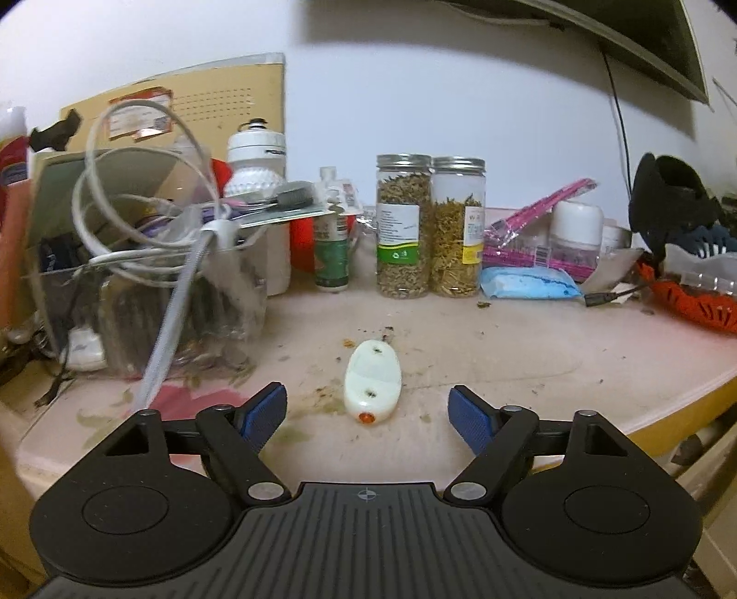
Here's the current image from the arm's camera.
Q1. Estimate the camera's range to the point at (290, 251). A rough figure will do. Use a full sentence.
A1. The estimated depth of the point at (290, 251) from the camera is 15 inches.

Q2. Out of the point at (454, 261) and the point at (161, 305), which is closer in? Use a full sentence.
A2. Measured from the camera, the closer of the point at (454, 261) and the point at (161, 305) is the point at (161, 305).

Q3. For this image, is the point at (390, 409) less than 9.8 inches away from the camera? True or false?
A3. True

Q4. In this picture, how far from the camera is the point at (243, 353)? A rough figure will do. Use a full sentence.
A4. The point at (243, 353) lies at roughly 9 inches from the camera.

